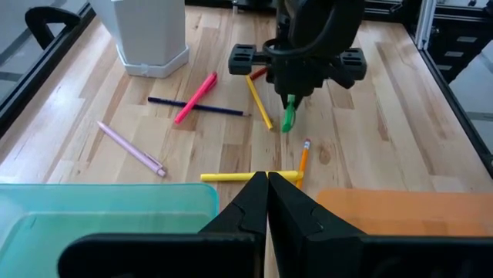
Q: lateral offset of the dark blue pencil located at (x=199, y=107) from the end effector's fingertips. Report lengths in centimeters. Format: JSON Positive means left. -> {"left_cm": 9}
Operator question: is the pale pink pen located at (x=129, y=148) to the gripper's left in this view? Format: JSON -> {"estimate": true}
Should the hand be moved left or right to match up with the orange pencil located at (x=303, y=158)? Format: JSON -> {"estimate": "right"}
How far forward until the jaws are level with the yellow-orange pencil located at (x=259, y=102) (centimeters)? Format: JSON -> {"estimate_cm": 32}
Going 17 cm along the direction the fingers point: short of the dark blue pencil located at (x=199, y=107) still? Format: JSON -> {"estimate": true}
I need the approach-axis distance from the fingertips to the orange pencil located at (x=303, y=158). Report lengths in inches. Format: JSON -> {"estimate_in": 9}
